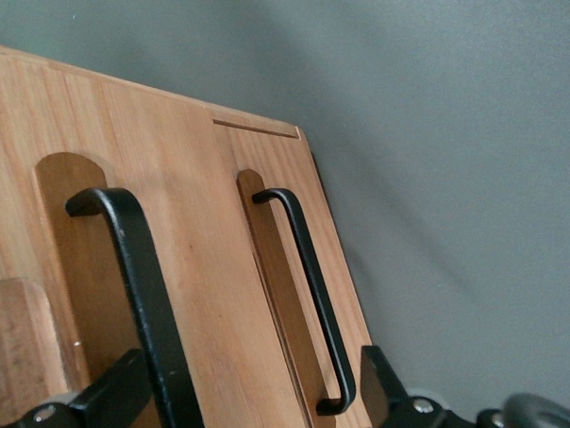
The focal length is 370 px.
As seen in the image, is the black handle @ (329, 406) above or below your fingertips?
Below.

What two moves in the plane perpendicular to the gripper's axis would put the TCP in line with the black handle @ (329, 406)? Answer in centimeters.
Right by 4.7cm, down by 7.4cm.

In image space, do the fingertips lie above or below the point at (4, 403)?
Above.

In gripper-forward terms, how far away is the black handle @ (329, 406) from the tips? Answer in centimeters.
7.3cm.

